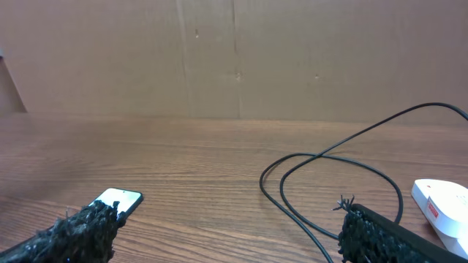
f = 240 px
Relative to the gripper, the phone at 129,197 is on the left.
The fingertips would draw even with the phone at 129,197 after a forward move of 0.226 metres.
